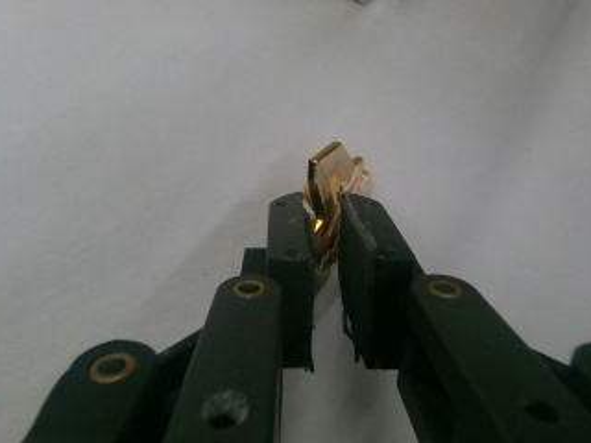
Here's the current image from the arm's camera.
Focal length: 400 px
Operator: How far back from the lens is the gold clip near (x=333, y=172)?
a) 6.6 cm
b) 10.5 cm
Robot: b
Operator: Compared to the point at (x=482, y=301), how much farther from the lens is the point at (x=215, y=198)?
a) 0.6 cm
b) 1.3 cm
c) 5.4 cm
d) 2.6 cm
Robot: c
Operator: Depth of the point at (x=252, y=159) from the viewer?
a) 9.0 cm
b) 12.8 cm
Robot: b
